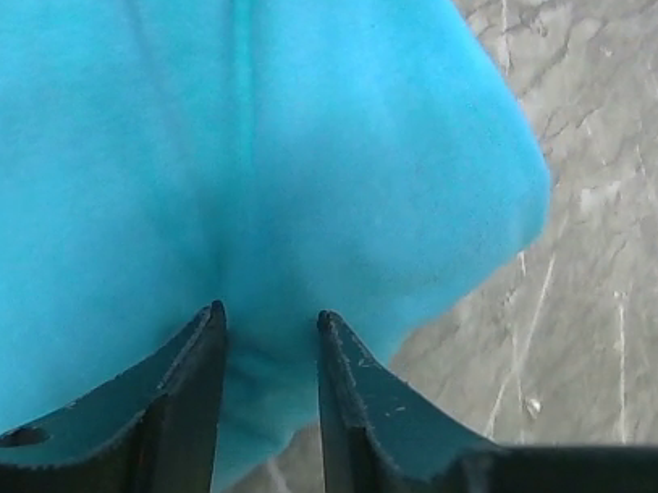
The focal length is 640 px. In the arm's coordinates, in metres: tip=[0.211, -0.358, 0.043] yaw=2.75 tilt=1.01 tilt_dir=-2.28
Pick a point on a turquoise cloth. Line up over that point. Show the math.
Turquoise cloth: at (97, 97)
Where the gripper would land: (255, 320)
Error right in the picture ≈ -0.039 m
Error up in the picture ≈ 0.052 m
Picture right, in the arm's axes = (cos(yaw), sin(yaw)) = (cos(2.75), sin(2.75)) = (-0.924, 0.382)
Picture up, in the arm's axes = (-sin(yaw), cos(yaw)) = (-0.382, -0.924)
Move = error right × picture right + error up × picture up = -0.039 × (-0.924, 0.382) + 0.052 × (-0.382, -0.924) = (0.016, -0.063) m
Goal = tip + move = (0.211, -0.358) + (0.016, -0.063) = (0.227, -0.421) m
Distance to move = √(0.016² + (-0.063)²) = 0.065 m
Lined up already (within 0.02 m)? 0.065 ≥ 0.02, so no
